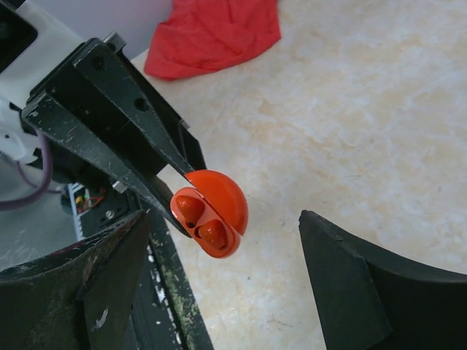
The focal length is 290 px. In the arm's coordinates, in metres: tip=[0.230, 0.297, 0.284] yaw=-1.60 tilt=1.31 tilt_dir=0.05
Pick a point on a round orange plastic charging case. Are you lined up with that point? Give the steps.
Round orange plastic charging case: at (211, 211)
Going straight down, the gripper lands at: (226, 216)
Offset right in the picture ≈ -0.008 m
Offset up in the picture ≈ 0.004 m
Picture right, in the arm's axes = (cos(yaw), sin(yaw)) = (cos(-1.60), sin(-1.60)) = (-0.029, -1.000)
Picture up, in the arm's axes = (-sin(yaw), cos(yaw)) = (1.000, -0.029)
Move = offset right · picture right + offset up · picture up = -0.008 · (-0.029, -1.000) + 0.004 · (1.000, -0.029) = (0.004, 0.008) m
New position = tip + move = (0.230, 0.297) + (0.004, 0.008) = (0.234, 0.305) m
Length of the move = √(0.004² + 0.008²) = 0.009 m
Lined up (within 0.02 m)? 0.009 < 0.02, so yes
